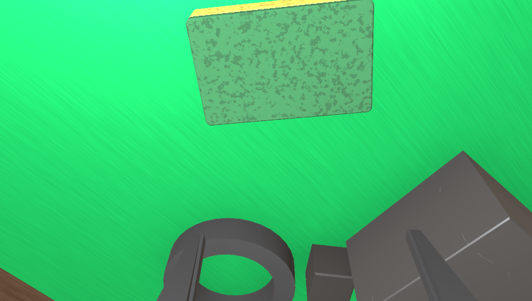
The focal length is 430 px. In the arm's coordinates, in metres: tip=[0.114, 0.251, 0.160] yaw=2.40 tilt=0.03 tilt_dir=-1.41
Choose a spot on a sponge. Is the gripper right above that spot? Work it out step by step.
Sponge: at (283, 59)
Going straight down, the gripper lands at: (293, 82)
Error right in the picture ≈ -0.006 m
Error up in the picture ≈ 0.014 m
Picture right, in the arm's axes = (cos(yaw), sin(yaw)) = (cos(2.40), sin(2.40)) = (-0.737, 0.675)
Picture up, in the arm's axes = (-sin(yaw), cos(yaw)) = (-0.675, -0.737)
Move = error right × picture right + error up × picture up = -0.006 × (-0.737, 0.675) + 0.014 × (-0.675, -0.737) = (-0.005, -0.014) m
Goal = tip + move = (0.114, 0.251) + (-0.005, -0.014) = (0.109, 0.237) m
Distance to move = √((-0.005)² + (-0.014)²) = 0.015 m
Lined up (within 0.02 m)? 0.015 < 0.02, so yes
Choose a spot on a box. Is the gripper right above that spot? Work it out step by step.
Box: at (457, 229)
Going straight down, the gripper lands at: (293, 82)
Error right in the picture ≈ 0.102 m
Error up in the picture ≈ -0.087 m
Picture right, in the arm's axes = (cos(yaw), sin(yaw)) = (cos(2.40), sin(2.40)) = (-0.737, 0.675)
Picture up, in the arm's axes = (-sin(yaw), cos(yaw)) = (-0.675, -0.737)
Move = error right × picture right + error up × picture up = 0.102 × (-0.737, 0.675) + (-0.087) × (-0.675, -0.737) = (-0.016, 0.133) m
Goal = tip + move = (0.114, 0.251) + (-0.016, 0.133) = (0.098, 0.384) m
Distance to move = √((-0.016)² + 0.133²) = 0.134 m
Lined up (within 0.02 m)? 0.134 ≥ 0.02, so no
